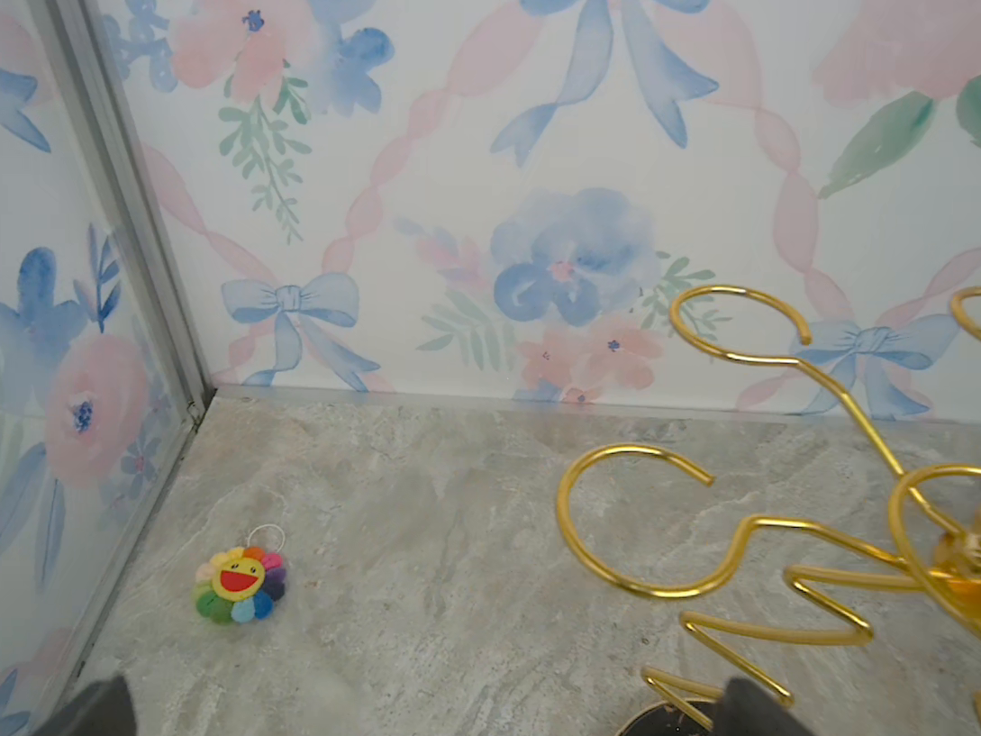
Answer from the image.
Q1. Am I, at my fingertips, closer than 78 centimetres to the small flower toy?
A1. Yes.

